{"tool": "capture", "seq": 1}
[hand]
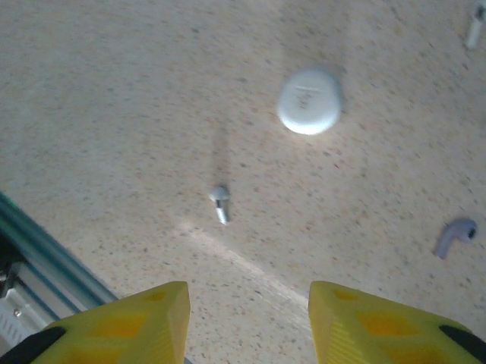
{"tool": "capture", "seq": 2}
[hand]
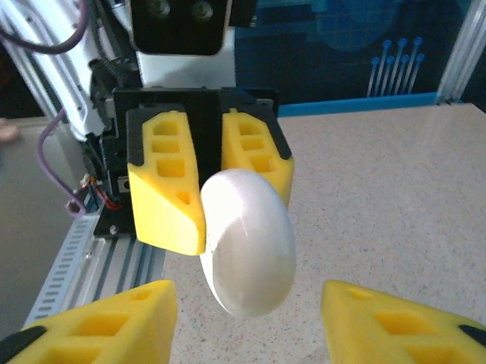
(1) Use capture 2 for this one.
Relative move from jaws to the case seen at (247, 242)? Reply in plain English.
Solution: Move 0.001m to the left, 0.021m up and 0.001m back.
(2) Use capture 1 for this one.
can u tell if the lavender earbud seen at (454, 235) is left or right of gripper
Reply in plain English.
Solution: Pretty sure it's right.
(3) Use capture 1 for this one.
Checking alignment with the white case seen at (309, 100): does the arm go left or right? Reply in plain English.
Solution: Confirmed: right.
